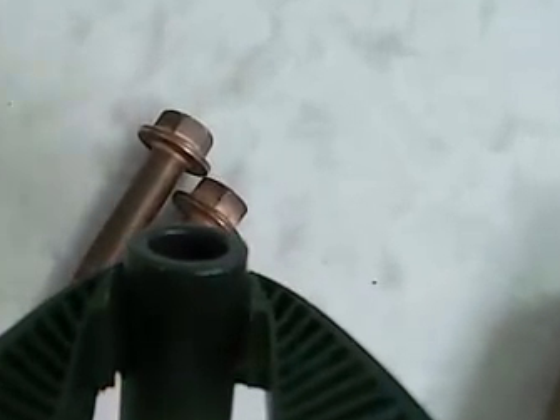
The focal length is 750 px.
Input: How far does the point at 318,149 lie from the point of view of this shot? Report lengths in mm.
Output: 209 millimetres.
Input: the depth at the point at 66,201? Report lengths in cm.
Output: 19 centimetres.
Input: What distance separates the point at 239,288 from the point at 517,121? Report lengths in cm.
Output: 13 centimetres.
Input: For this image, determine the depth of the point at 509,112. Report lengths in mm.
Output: 227 millimetres.
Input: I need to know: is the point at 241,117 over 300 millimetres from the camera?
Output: No.
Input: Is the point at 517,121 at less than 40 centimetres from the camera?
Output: Yes.
